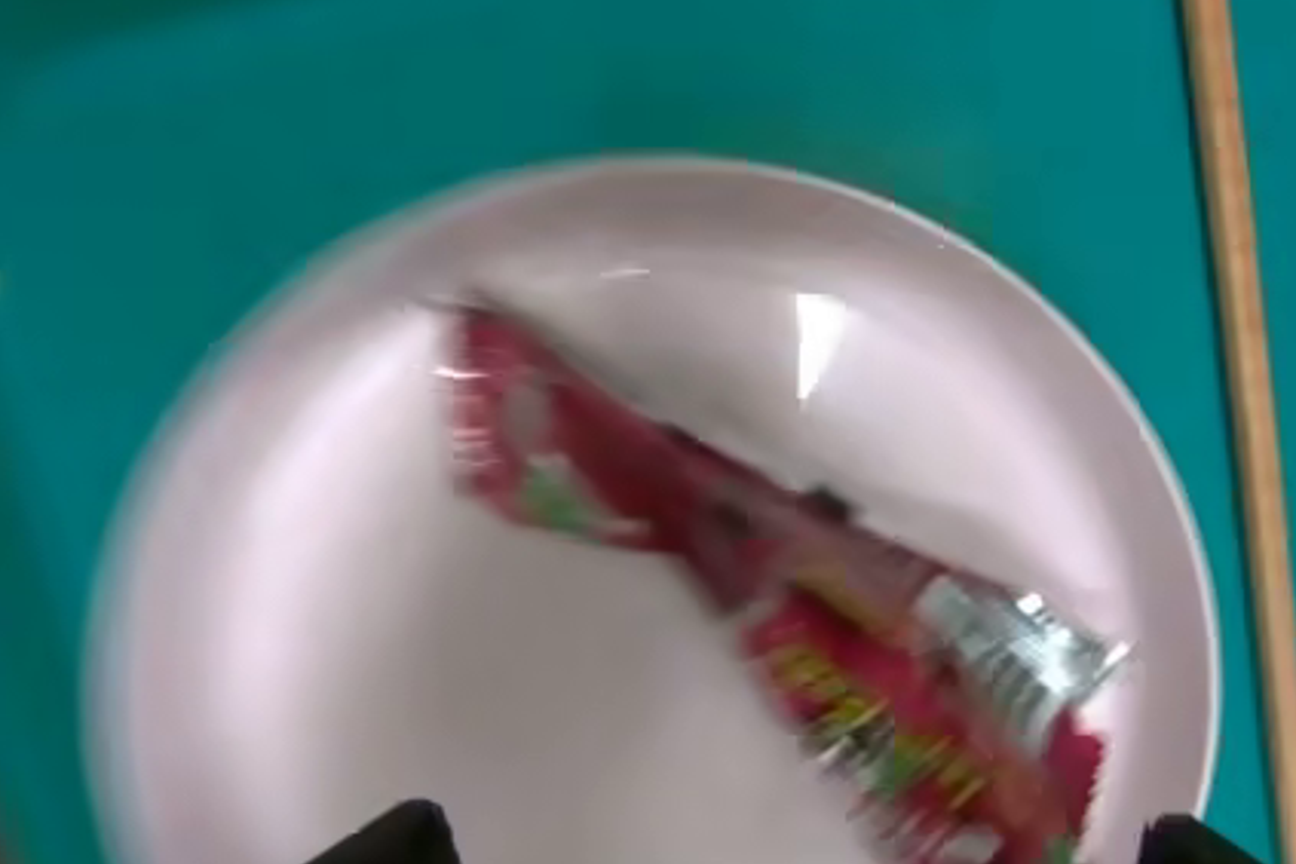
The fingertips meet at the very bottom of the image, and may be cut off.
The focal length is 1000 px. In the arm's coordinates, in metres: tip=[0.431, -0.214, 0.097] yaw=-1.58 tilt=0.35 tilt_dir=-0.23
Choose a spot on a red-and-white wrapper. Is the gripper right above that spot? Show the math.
Red-and-white wrapper: at (798, 608)
Where the gripper would land: (763, 693)
Gap right in the picture ≈ 0.005 m
Gap up in the picture ≈ 0.012 m
Picture right, in the arm's axes = (cos(yaw), sin(yaw)) = (cos(-1.58), sin(-1.58)) = (-0.009, -1.000)
Picture up, in the arm's axes = (-sin(yaw), cos(yaw)) = (1.000, -0.009)
Move = gap right × picture right + gap up × picture up = 0.005 × (-0.009, -1.000) + 0.012 × (1.000, -0.009) = (0.012, -0.005) m
New position = tip + move = (0.431, -0.214) + (0.012, -0.005) = (0.443, -0.219) m
Length of the move = √(0.012² + (-0.005)²) = 0.013 m
Lined up (within 0.02 m)? 0.013 < 0.02, so yes
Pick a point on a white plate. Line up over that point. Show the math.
White plate: at (341, 626)
Where the gripper would land: (763, 693)
Gap right in the picture ≈ -0.074 m
Gap up in the picture ≈ 0.002 m
Picture right, in the arm's axes = (cos(yaw), sin(yaw)) = (cos(-1.58), sin(-1.58)) = (-0.009, -1.000)
Picture up, in the arm's axes = (-sin(yaw), cos(yaw)) = (1.000, -0.009)
Move = gap right × picture right + gap up × picture up = -0.074 × (-0.009, -1.000) + 0.002 × (1.000, -0.009) = (0.003, 0.074) m
New position = tip + move = (0.431, -0.214) + (0.003, 0.074) = (0.434, -0.140) m
Length of the move = √(0.003² + 0.074²) = 0.074 m
Already lined up (within 0.02 m)? 0.074 ≥ 0.02, so no
